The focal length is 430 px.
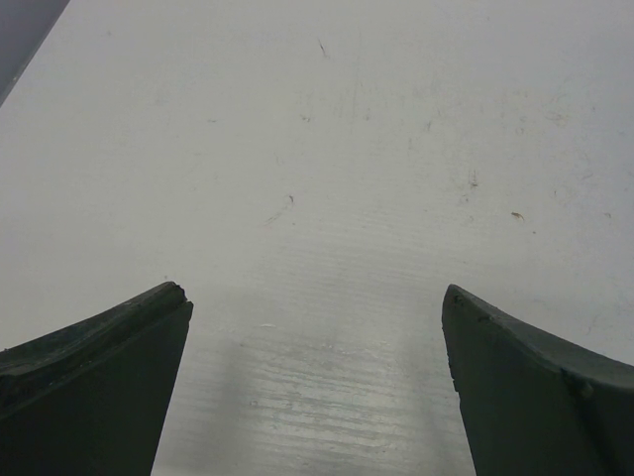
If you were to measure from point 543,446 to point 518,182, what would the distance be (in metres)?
0.171

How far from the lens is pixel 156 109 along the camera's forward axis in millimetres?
260

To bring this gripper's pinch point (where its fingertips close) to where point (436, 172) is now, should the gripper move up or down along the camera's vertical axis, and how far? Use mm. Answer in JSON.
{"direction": "up", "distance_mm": 54}

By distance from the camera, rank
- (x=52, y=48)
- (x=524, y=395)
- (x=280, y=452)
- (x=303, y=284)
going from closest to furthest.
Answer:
(x=524, y=395)
(x=280, y=452)
(x=303, y=284)
(x=52, y=48)

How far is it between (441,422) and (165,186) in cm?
17.8

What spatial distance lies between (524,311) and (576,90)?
0.150 m

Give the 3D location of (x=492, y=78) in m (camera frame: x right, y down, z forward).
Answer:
(0.108, -0.098, 0.261)

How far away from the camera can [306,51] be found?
0.280 m

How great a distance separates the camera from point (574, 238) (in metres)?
0.207

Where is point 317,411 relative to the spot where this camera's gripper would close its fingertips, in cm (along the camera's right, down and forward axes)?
(0.2, 5.3, 2.7)

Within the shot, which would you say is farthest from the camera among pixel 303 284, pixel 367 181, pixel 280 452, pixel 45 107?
pixel 45 107

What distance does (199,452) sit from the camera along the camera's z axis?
0.170 m

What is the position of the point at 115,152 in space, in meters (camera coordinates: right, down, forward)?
(-0.115, -0.049, 0.245)

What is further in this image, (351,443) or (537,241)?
(537,241)

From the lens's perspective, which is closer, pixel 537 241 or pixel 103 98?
pixel 537 241

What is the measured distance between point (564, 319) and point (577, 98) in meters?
0.141

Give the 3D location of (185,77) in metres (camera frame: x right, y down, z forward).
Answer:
(-0.083, -0.101, 0.273)

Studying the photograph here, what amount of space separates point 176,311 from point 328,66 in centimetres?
19.6

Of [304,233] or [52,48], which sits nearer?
[304,233]

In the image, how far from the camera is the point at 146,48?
0.288 meters

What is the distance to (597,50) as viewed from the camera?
0.268 m

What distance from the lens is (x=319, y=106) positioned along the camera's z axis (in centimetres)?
25.6

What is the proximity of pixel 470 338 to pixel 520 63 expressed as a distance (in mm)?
217

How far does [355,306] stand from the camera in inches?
7.72

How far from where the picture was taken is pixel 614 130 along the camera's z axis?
23.7cm

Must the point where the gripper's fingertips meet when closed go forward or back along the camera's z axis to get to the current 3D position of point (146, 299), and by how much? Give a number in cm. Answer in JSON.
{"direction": "back", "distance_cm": 2.8}

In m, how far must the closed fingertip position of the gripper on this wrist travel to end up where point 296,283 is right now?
0.054
